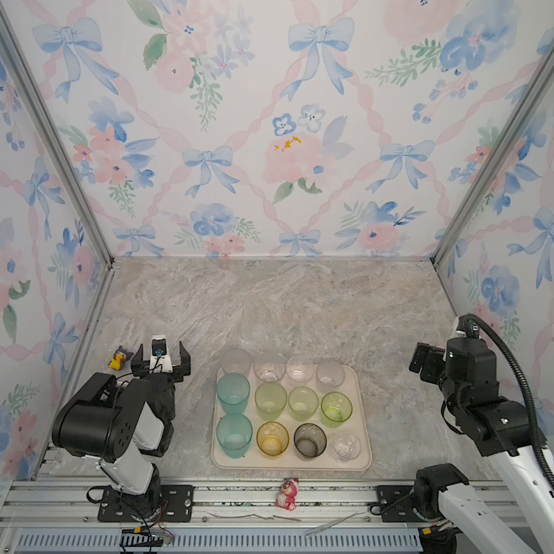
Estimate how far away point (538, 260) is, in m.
0.84
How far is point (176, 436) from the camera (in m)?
0.85
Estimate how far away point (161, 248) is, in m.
1.26
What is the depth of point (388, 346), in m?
1.02
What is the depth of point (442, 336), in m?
1.05
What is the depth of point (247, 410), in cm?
88.6
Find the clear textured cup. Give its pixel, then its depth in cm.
(237, 361), 88.5 cm
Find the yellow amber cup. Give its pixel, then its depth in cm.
(273, 438), 84.0 cm
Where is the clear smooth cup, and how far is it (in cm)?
(272, 367), 89.5 cm
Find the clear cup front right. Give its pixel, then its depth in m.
(354, 347), 1.021 m
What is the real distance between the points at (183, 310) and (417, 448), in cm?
75.0
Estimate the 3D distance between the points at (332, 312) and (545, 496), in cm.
70.4
